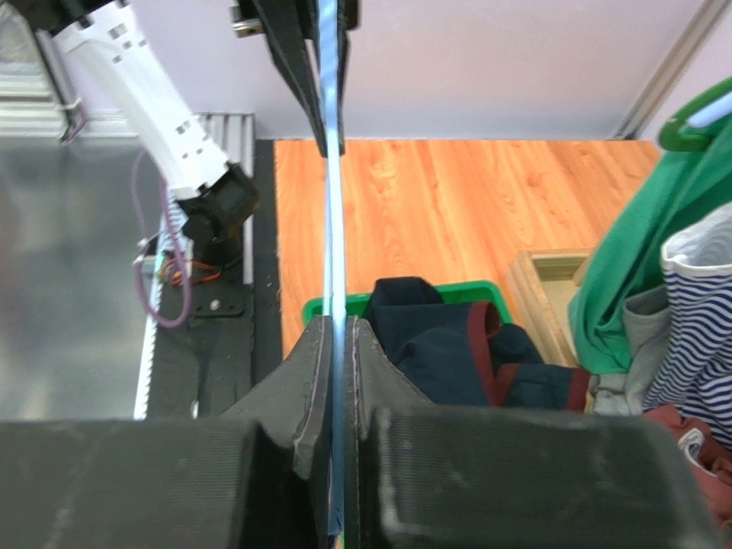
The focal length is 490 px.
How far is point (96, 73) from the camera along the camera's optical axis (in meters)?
0.456

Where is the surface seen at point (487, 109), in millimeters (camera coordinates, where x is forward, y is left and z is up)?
(907, -221, 301)

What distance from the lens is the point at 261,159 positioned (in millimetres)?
801

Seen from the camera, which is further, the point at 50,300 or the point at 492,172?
the point at 492,172

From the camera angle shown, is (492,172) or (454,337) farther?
(492,172)

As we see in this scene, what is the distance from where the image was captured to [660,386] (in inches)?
19.41

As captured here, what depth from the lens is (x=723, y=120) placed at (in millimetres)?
305

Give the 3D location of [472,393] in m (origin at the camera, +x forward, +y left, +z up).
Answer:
(0.471, -0.100, -0.112)

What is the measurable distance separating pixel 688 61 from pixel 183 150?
850 mm

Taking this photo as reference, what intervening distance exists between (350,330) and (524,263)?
0.589m

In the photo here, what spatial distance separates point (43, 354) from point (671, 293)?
25.26 inches

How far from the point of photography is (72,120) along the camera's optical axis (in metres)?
0.766

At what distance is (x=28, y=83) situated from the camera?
0.823m

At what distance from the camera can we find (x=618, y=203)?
0.840 m

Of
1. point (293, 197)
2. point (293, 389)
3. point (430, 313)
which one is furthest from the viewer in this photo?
point (293, 197)

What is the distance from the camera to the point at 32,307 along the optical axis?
587 mm

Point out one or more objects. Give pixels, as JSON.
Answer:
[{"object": "wire", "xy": [328, 207]}]

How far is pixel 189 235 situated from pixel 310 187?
24.7cm
